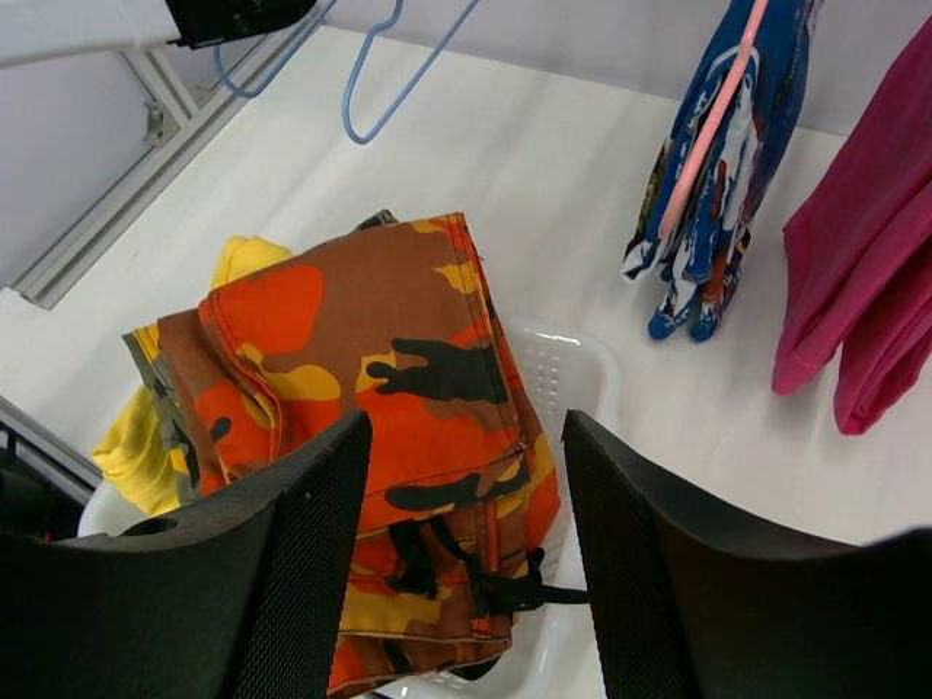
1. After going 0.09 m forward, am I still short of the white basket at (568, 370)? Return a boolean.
True
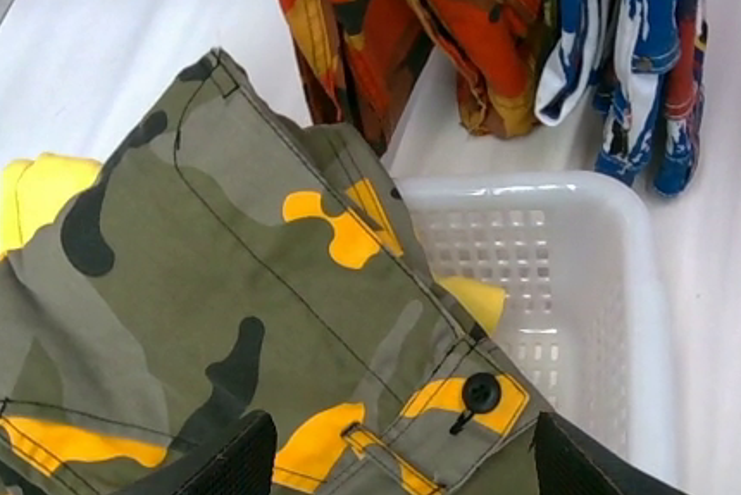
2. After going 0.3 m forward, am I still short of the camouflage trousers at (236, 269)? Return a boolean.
False
